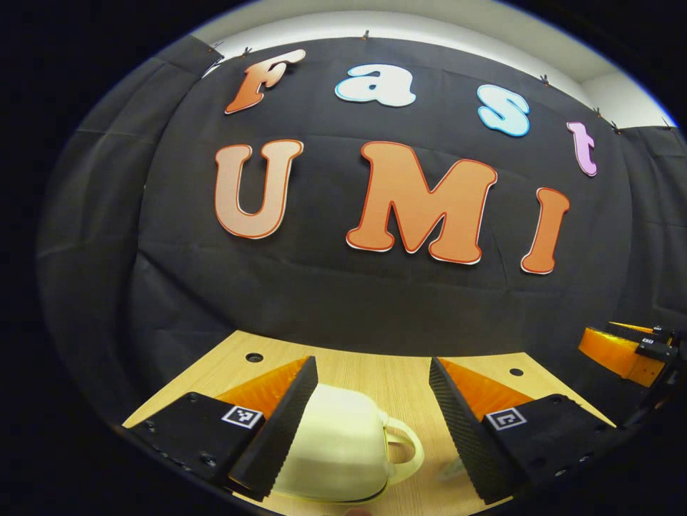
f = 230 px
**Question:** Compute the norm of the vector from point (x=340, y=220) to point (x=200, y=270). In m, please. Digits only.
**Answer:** 0.574

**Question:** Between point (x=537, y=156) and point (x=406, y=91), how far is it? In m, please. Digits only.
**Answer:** 0.460

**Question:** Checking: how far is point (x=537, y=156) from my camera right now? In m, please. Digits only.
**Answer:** 0.446

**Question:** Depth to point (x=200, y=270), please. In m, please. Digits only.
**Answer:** 0.739

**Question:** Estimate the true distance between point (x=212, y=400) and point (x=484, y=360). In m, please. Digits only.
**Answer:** 0.940

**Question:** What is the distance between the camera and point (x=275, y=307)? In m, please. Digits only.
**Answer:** 0.730

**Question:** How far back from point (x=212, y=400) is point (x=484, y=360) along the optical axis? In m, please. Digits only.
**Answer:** 0.610

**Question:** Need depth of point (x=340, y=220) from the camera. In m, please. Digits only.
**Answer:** 0.605

